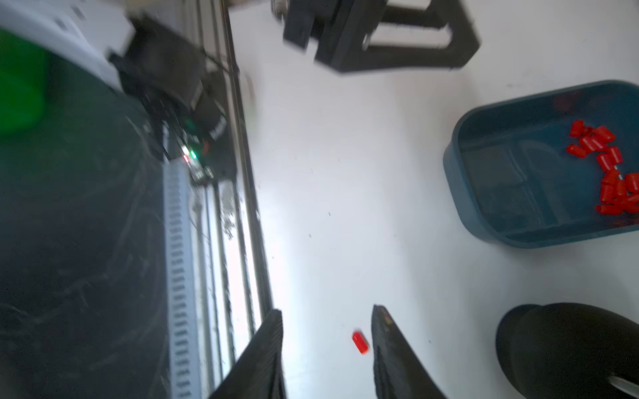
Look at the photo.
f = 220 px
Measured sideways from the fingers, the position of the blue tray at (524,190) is 27.4cm right.
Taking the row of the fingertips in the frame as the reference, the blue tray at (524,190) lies above it.
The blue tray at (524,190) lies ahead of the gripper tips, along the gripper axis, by 22.0cm.
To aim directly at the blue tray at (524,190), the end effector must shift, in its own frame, down.
